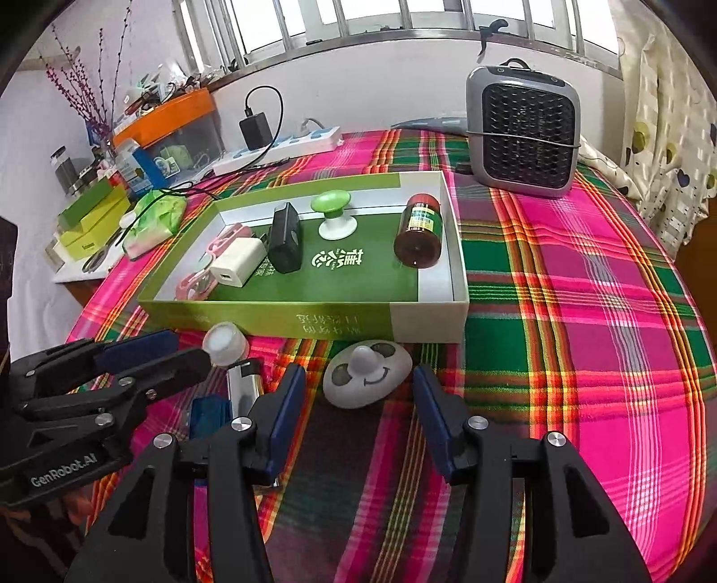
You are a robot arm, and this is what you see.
Operator: Seen from the camera, does reaching the smiley lamp from its right put the hand between the heater and the smiley lamp?
Robot: Yes.
Operator: With only the camera's flash lighting them and equally reflective surfaces, which should I tell someone will look brighter, the heater or the smiley lamp?
Robot: The smiley lamp.
Operator: A laser rangefinder at the camera fires one pulse that strikes both the heater and the smiley lamp. Does the reflection off the heater come back later?
Robot: Yes.
Operator: If someone viewed this photo upside down, would the heater look lower than the smiley lamp to them?
Robot: Yes.
Operator: If the smiley lamp were exchanged with the heater, would the smiley lamp have to travel leftward in the camera's view?
Robot: No.
